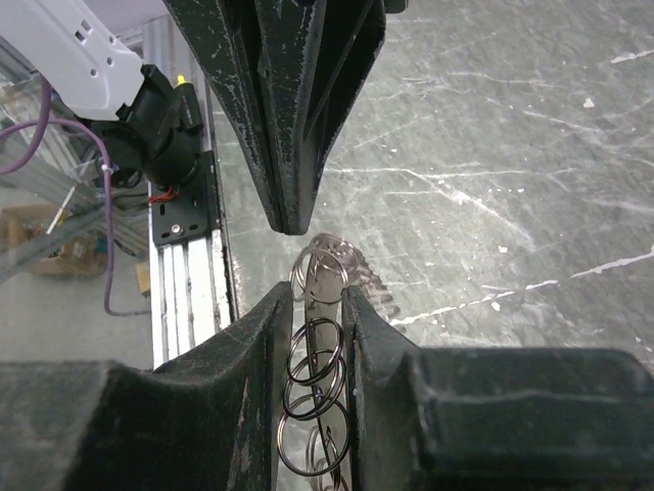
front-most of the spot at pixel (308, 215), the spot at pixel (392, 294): the spot at pixel (308, 215)
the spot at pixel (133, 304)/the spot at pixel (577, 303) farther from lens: the spot at pixel (133, 304)
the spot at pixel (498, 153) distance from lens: 0.44 m
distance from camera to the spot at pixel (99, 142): 0.39 m
